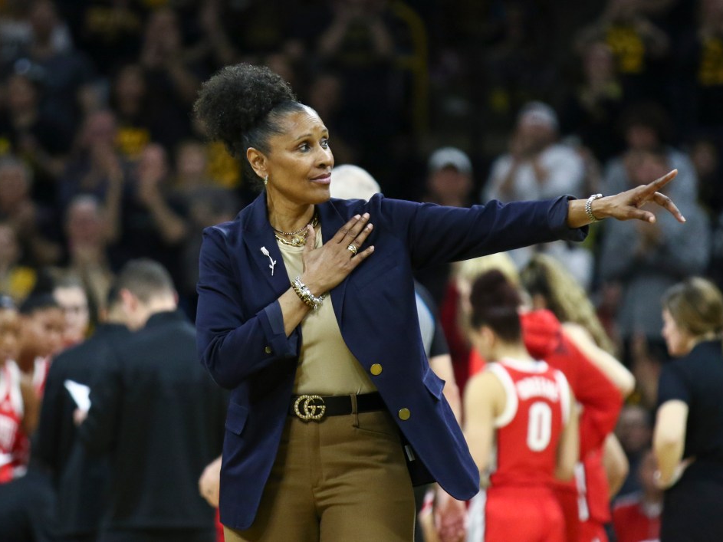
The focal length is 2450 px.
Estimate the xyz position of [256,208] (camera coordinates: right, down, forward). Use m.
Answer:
(-0.32, -0.19, 7.37)

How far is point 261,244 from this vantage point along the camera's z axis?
7140 mm

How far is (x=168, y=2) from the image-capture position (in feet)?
82.9

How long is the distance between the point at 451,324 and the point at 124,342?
15.0ft

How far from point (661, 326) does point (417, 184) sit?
14.8 feet

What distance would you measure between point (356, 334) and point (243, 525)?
0.62m

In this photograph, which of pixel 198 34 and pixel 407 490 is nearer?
pixel 407 490

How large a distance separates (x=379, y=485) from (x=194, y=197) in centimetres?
1372

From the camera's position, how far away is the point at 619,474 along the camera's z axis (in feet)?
41.0

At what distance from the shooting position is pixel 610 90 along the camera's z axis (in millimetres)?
21096

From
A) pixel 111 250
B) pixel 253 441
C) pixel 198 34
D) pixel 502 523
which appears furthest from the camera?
pixel 198 34

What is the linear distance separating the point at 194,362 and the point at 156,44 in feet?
39.8

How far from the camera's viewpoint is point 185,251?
66.2ft

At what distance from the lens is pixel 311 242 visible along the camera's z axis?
7.10m

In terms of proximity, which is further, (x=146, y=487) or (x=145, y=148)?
(x=145, y=148)

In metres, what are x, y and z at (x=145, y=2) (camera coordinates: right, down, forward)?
(-2.25, -2.79, 25.51)

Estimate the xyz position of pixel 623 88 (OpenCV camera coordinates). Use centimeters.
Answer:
(228, -159, 2135)

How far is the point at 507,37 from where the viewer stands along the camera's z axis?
80.8ft

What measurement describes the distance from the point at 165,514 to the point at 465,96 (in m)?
14.8

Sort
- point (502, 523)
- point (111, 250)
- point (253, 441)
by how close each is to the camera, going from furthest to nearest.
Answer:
point (111, 250) > point (502, 523) > point (253, 441)

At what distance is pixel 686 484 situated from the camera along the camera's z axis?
10892 millimetres

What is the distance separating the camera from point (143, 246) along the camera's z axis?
20.6 metres

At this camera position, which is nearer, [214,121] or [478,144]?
[214,121]
